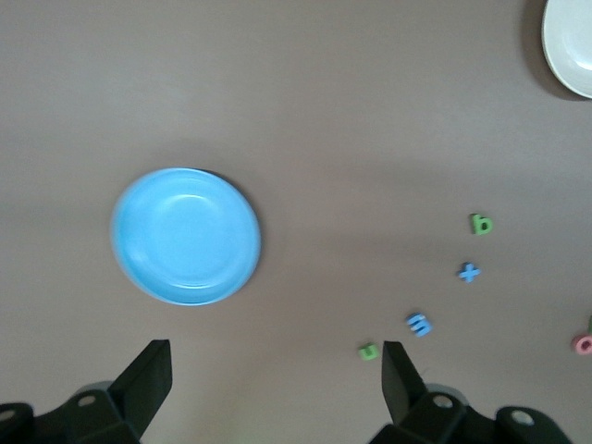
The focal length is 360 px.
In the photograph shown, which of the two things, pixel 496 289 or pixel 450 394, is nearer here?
pixel 450 394

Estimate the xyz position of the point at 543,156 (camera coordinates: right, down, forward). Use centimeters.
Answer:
(34.6, -9.8, 50.3)

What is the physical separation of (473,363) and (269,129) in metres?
0.495

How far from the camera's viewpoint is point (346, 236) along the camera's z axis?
0.525 m

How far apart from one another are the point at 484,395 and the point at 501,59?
52.8 cm

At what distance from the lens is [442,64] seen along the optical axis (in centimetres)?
46.8

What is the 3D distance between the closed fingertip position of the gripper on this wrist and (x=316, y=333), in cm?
41.7

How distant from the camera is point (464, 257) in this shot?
1.769ft

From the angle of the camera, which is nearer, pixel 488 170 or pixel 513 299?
pixel 488 170

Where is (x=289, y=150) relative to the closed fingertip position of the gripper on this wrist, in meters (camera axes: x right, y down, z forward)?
(-0.002, -0.166, 0.328)

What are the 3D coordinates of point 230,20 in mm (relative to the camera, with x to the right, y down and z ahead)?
(-86, -259, 450)

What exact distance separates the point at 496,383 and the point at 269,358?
1.259ft

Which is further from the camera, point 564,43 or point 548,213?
point 548,213

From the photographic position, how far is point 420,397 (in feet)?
0.367

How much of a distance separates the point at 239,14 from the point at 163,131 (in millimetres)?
180

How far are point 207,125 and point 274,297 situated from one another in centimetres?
26.7

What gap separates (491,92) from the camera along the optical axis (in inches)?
18.86

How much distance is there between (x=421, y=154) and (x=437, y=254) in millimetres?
152

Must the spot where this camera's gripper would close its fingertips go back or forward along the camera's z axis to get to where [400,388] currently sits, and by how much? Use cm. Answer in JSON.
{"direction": "back", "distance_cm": 4.4}

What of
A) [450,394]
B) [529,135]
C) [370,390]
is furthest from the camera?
[370,390]

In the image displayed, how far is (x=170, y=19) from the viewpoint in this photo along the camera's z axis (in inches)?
17.64

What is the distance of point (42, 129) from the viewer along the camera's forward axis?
0.478m

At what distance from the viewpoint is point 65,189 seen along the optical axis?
499 millimetres

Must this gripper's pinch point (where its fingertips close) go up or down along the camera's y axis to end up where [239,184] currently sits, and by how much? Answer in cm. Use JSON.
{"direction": "up", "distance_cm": 12.0}

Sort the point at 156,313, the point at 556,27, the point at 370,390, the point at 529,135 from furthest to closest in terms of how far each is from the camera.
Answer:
the point at 370,390 → the point at 156,313 → the point at 529,135 → the point at 556,27

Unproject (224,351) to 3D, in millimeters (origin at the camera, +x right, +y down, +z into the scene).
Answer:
(-119, 201, 569)

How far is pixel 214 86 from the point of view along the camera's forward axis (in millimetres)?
469
